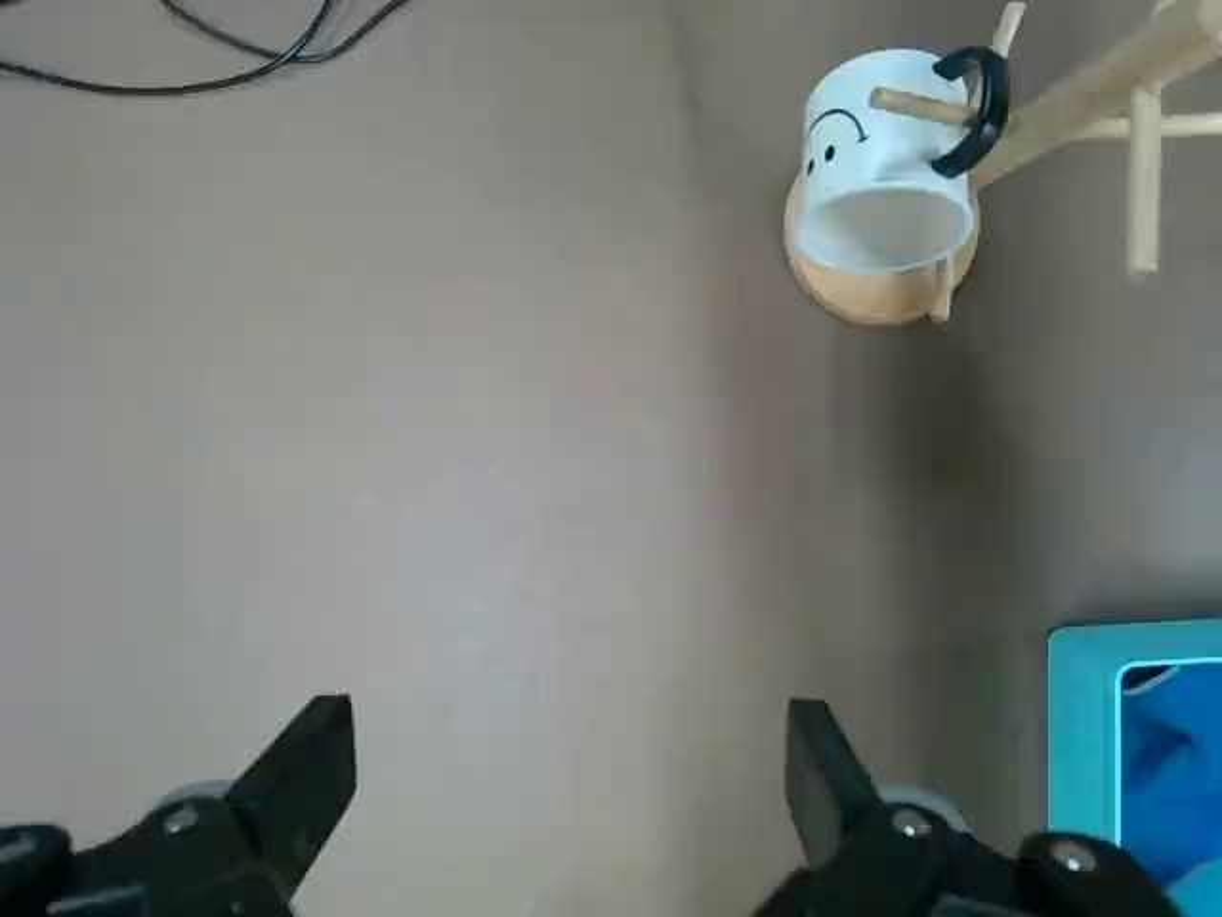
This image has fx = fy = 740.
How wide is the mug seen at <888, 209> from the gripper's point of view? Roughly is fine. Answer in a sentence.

The mug seen at <888, 209> has a width of 90 mm.

